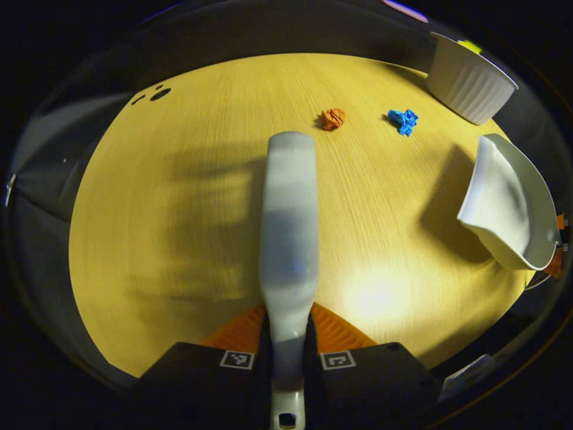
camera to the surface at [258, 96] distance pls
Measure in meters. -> About 0.237 m.
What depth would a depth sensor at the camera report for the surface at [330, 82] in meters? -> Looks like 0.250 m.
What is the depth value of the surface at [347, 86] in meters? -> I'd estimate 0.244 m.
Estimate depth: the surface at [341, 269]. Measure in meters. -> It's about 0.152 m away.
